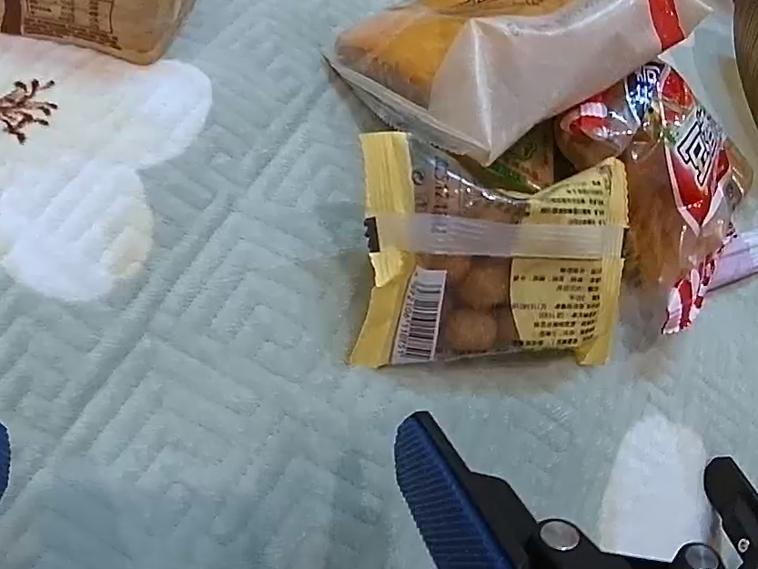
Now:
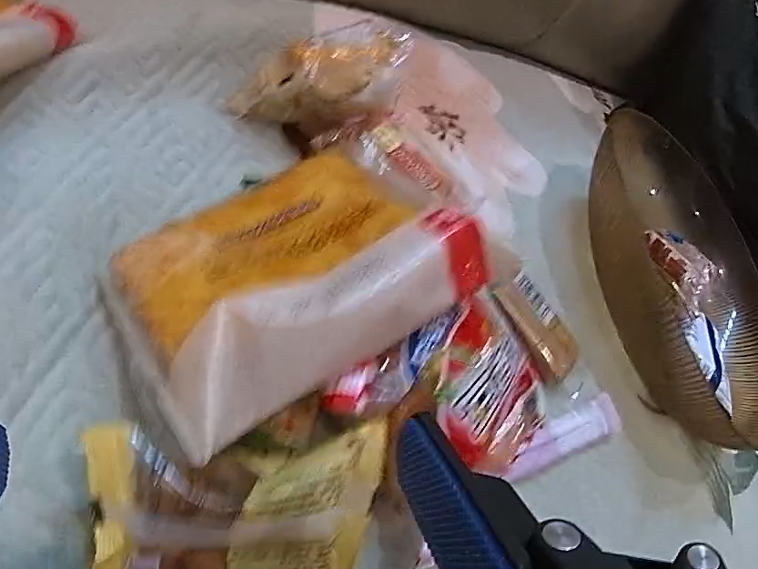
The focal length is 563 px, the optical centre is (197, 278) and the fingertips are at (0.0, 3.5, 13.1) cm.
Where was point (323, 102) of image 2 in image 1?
out of view
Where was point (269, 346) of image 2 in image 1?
[523, 55]
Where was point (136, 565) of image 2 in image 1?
[420, 285]
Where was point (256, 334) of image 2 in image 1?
[509, 43]
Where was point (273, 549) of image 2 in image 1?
[551, 268]
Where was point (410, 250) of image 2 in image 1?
out of view
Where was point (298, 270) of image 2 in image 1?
[527, 12]
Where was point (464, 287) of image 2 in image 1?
[664, 38]
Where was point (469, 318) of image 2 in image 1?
[672, 76]
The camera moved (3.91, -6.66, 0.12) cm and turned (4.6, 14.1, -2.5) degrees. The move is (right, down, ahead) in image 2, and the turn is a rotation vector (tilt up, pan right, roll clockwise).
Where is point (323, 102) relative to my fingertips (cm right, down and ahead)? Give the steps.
In image 1: out of view, so can't triangulate
Depth ≈ 24.9 cm
Right of the camera ≈ 5.9 cm
Down from the camera ≈ -8.2 cm
From the fingertips = (right, down, depth) - fingertips = (5.9, -8.2, 24.9) - (0.0, 3.5, 13.1) = (5.9, -11.7, 11.8) cm
Would the fingertips close on that exact spot? no
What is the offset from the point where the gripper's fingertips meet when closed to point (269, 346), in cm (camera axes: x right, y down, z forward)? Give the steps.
In image 1: (523, 55)
Lens distortion: too large to triangulate
Depth ≈ 15.3 cm
Right of the camera = (x - centre x) × depth / focal length = (269 - 197) × 15.3 / 563 = 2.0 cm
Down from the camera = (y - centre y) × depth / focal length = (346 - 278) × 15.3 / 563 = 1.8 cm
From the fingertips = (right, down, depth) - fingertips = (2.0, 1.8, 15.3) - (0.0, 3.5, 13.1) = (2.0, -1.7, 2.2) cm
Would the fingertips close on that exact spot? no
